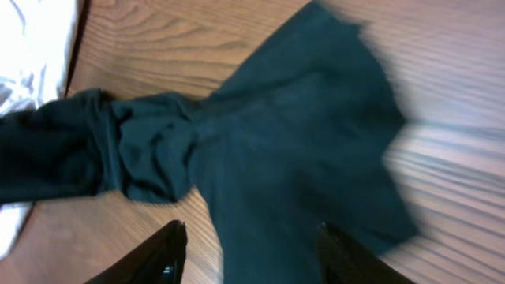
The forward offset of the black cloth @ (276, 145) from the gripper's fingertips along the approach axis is 109 mm.
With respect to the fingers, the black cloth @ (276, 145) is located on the right.
